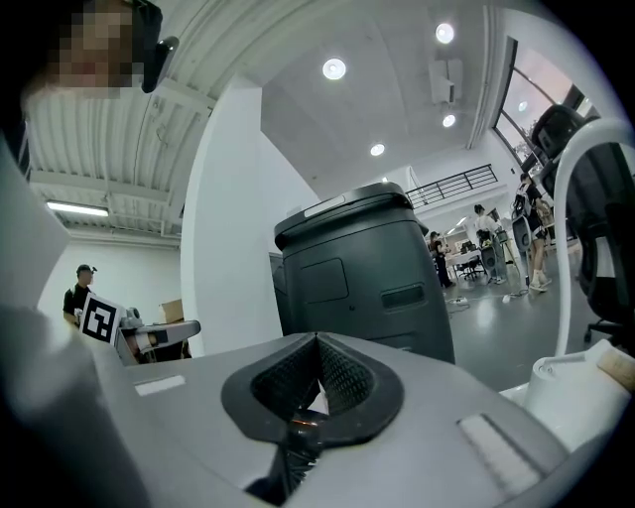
(1) Guess how far pixel column 356, row 328 is from the lens.
(1) 40.6 cm
(2) 18.9 cm
Solution: 1
(2) Please tell me the depth of pixel column 381, row 274 as seen from the camera.
(1) 26.8 cm
(2) 40.3 cm
(3) 17.8 cm
(4) 60.5 cm
Solution: 2
(3) What's the camera's distance to pixel column 253, row 138?
(1) 29.2 cm
(2) 120.7 cm
(3) 14.4 cm
(4) 59.4 cm
Solution: 4
(4) Who's farther from the camera here, pixel column 265, row 242 or the dark cabinet at column 362, row 267?
(1) the dark cabinet at column 362, row 267
(2) pixel column 265, row 242
Solution: 2
(5) So how far away from us is pixel column 288, row 244 in this picture?
(1) 81.4 cm
(2) 116.9 cm
(3) 56.6 cm
(4) 168.1 cm
Solution: 3
(6) the depth at pixel column 283, row 232?
(1) 51.7 cm
(2) 77.2 cm
Solution: 1
(7) Check whether the distance from the camera to pixel column 333, row 320 is below 20 cm.
(1) Yes
(2) No
Solution: 2
